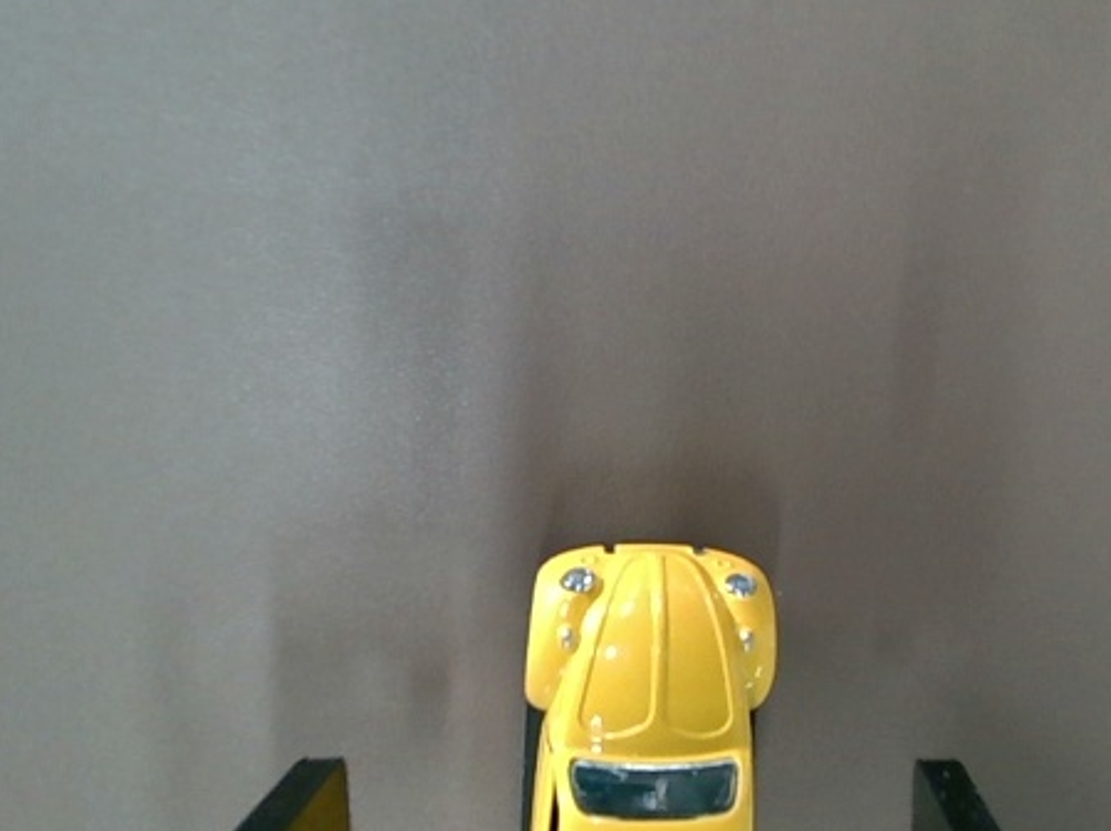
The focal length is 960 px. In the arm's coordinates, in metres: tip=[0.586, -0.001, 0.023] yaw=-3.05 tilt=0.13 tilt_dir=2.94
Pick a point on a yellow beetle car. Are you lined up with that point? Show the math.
Yellow beetle car: pixel (654, 639)
Spot straight below the gripper: (631, 763)
Offset right in the image ≈ 0.005 m
Offset up in the image ≈ 0.021 m
Image right, in the arm's axes = (cos(yaw), sin(yaw)) = (cos(-3.05), sin(-3.05)) = (-0.996, -0.091)
Image up, in the arm's axes = (-sin(yaw), cos(yaw)) = (0.091, -0.996)
Move = offset right · image right + offset up · image up = 0.005 · (-0.996, -0.091) + 0.021 · (0.091, -0.996) = (-0.003, -0.021) m
New position = tip + move = (0.586, -0.001) + (-0.003, -0.021) = (0.583, -0.022) m
Distance to move = √((-0.003)² + (-0.021)²) = 0.021 m
Lined up (within 0.02 m)? 0.021 ≥ 0.02, so no
